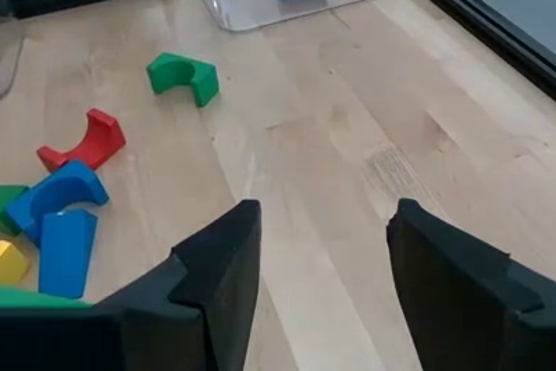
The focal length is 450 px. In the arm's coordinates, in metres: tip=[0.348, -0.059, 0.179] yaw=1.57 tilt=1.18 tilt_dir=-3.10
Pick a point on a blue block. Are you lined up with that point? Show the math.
Blue block: pixel (72, 185)
Going straight down, the gripper lands: below the image
Gap right in the image ≈ -0.186 m
Gap up in the image ≈ 0.151 m
Image right, in the arm's axes = (cos(yaw), sin(yaw)) = (cos(1.57), sin(1.57)) = (0.001, 1.000)
Image up, in the arm's axes = (-sin(yaw), cos(yaw)) = (-1.000, 0.001)
Move = gap right × image right + gap up × image up = -0.186 × (0.001, 1.000) + 0.151 × (-1.000, 0.001) = (-0.151, -0.186) m
Target = tip + move = (0.348, -0.059) + (-0.151, -0.186) = (0.197, -0.245) m
Distance to move = √((-0.151)² + (-0.186)²) = 0.240 m
Lined up (within 0.02 m)? 0.240 ≥ 0.02, so no
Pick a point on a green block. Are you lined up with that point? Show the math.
Green block: pixel (175, 71)
Going straight down, the gripper lands: below the image
Gap right in the image ≈ -0.134 m
Gap up in the image ≈ 0.291 m
Image right, in the arm's axes = (cos(yaw), sin(yaw)) = (cos(1.57), sin(1.57)) = (0.001, 1.000)
Image up, in the arm's axes = (-sin(yaw), cos(yaw)) = (-1.000, 0.001)
Move = gap right × image right + gap up × image up = -0.134 × (0.001, 1.000) + 0.291 × (-1.000, 0.001) = (-0.291, -0.134) m
Target = tip + move = (0.348, -0.059) + (-0.291, -0.134) = (0.057, -0.193) m
Distance to move = √((-0.291)² + (-0.134)²) = 0.320 m
Lined up (within 0.02 m)? 0.320 ≥ 0.02, so no
